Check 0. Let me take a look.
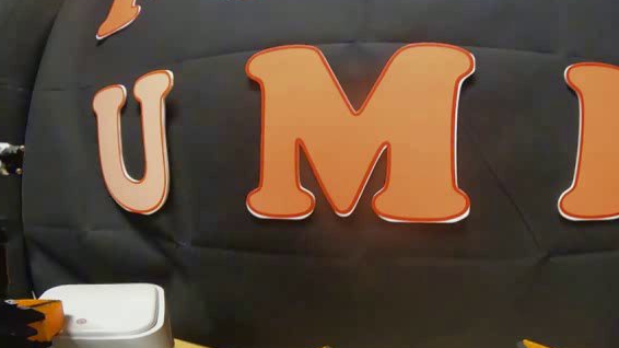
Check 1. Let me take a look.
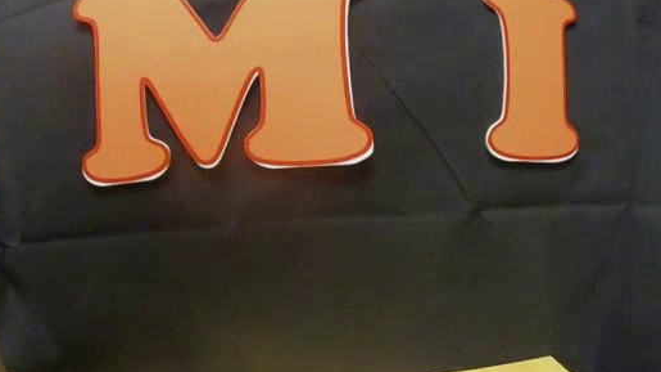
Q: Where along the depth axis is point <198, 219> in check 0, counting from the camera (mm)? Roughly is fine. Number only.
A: 641
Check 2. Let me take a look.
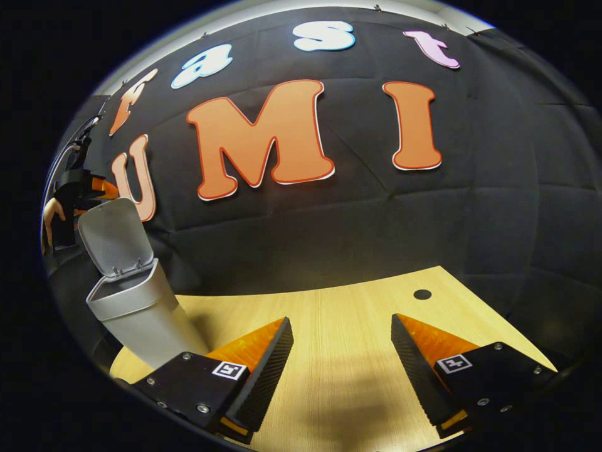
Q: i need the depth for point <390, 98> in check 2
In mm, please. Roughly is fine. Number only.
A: 395
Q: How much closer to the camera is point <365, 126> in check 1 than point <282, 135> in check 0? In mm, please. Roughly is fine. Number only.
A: 76
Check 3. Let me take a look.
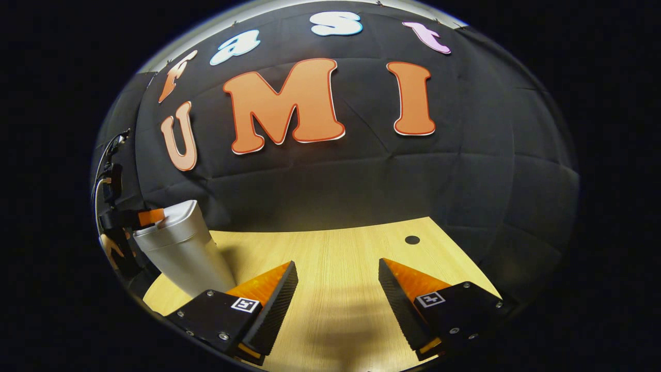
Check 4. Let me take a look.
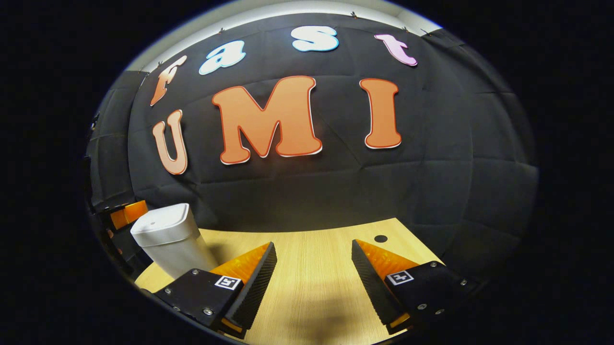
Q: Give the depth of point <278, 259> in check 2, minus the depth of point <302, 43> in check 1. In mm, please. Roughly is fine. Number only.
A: 97
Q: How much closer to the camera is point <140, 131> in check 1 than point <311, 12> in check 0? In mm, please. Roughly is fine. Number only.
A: 83
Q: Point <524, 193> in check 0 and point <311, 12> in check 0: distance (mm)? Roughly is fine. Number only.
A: 479
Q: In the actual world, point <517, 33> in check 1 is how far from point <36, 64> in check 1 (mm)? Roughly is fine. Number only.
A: 614
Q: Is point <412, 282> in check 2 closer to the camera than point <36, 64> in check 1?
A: nope
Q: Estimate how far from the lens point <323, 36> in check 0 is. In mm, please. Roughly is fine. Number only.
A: 546
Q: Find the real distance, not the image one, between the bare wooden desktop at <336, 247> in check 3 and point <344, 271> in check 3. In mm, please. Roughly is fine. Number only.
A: 114
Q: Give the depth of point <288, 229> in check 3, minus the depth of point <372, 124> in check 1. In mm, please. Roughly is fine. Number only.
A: 136
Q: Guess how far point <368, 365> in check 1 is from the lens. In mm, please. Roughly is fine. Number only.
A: 558
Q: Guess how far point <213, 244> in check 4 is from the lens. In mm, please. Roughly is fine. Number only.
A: 573
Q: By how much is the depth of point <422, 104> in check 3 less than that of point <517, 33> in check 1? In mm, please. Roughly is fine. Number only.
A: 113
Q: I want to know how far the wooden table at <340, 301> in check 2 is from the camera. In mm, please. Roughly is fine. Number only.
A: 525
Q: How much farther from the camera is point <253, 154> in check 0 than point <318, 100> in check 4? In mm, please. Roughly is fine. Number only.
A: 174
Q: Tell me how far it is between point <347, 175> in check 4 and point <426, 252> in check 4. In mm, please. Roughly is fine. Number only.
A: 440
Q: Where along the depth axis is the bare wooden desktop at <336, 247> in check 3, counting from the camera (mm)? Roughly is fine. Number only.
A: 535
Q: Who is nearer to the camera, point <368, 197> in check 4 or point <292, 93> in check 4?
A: point <292, 93> in check 4
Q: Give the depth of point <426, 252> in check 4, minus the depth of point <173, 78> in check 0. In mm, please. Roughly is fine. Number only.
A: -258
